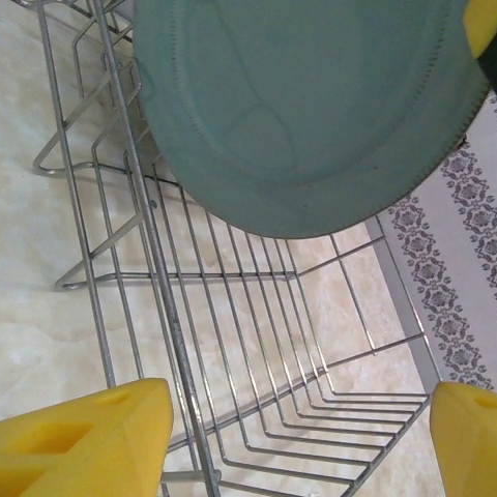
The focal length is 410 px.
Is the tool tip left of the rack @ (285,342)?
no

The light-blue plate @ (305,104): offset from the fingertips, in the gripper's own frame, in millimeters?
Move 2mm to the right, 46mm up and 172mm forward.

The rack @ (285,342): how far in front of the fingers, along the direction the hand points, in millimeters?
Looks like 278mm.

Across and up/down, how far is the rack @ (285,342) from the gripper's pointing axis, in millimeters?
The in-plane displacement from the gripper axis to the rack @ (285,342) amounts to 17mm to the left and 204mm down.

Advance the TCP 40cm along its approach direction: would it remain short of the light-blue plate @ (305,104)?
no

